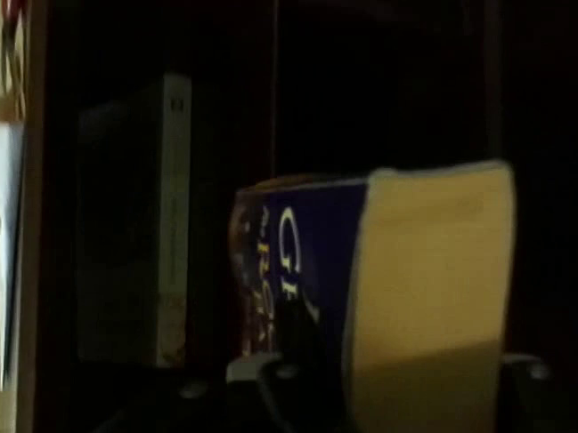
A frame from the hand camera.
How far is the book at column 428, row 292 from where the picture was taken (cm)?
12.3
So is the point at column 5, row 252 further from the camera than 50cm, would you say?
no
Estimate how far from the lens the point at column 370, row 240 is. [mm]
123
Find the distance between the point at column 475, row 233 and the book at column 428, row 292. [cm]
1.4
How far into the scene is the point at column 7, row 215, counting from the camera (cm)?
29.7
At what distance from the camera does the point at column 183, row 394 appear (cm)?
11.5
